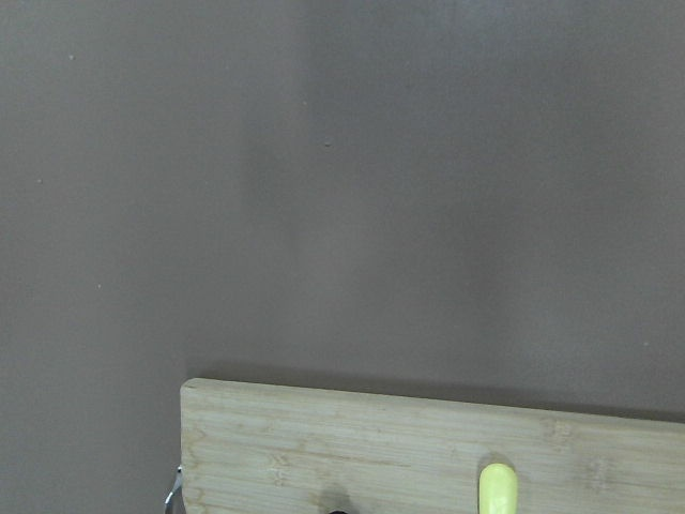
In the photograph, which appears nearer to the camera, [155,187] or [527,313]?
[527,313]

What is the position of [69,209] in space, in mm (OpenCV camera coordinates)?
(-207, -35, 372)

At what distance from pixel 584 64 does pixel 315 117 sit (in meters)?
0.165

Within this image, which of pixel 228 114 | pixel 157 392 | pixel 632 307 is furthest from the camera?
pixel 157 392

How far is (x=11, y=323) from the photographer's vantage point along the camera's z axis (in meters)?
0.391

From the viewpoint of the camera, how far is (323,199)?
1.082 feet

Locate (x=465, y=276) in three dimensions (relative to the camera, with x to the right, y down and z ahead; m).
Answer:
(0.077, 0.014, 0.314)

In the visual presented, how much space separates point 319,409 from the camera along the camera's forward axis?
325mm

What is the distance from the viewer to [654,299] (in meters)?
0.290

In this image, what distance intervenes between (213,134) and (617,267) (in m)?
0.272

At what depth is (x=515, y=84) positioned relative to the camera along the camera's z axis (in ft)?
0.978

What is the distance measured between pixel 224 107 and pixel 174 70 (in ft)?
0.150

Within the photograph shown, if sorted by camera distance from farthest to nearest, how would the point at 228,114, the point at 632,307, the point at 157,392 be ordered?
the point at 157,392 > the point at 228,114 > the point at 632,307

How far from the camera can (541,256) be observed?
302 mm

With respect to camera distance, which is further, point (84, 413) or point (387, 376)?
point (84, 413)

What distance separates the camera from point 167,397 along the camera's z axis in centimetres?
36.6

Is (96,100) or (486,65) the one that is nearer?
(486,65)

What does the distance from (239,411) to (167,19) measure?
0.275m

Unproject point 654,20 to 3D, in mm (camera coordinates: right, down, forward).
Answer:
(176, -133, 279)

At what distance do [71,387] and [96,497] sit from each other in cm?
8.9

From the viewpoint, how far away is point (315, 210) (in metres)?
0.332

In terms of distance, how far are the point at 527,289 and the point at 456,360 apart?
63 millimetres

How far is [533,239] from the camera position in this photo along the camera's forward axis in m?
0.302
